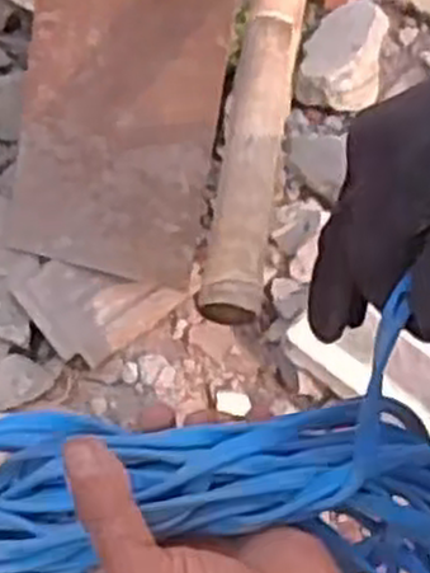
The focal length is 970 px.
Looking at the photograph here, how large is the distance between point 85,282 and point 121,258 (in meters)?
0.067

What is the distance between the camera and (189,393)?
1459mm

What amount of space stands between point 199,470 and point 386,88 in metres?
1.151

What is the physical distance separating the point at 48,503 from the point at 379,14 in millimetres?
1186

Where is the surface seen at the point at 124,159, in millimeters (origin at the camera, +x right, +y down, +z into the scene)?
(-123, -175, 1384)

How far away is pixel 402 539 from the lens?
462 millimetres

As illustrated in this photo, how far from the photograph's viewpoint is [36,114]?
1.425 meters

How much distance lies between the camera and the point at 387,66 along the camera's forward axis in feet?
4.946

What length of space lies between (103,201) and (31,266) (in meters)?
0.153

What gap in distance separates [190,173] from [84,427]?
0.957 m

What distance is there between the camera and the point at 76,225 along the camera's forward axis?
1434 millimetres

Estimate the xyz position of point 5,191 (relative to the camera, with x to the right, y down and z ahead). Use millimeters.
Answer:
(-328, -148, 1585)

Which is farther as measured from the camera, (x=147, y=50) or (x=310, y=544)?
(x=147, y=50)

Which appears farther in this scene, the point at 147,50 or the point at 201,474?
the point at 147,50

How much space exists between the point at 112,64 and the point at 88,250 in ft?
0.869

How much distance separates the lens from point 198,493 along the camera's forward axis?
42.8 centimetres

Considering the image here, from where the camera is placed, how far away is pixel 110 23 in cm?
139.7

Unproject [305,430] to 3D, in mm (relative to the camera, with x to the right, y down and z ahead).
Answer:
(42, 66, 442)

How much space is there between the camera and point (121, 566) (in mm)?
382

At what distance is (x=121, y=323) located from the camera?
4.801 feet
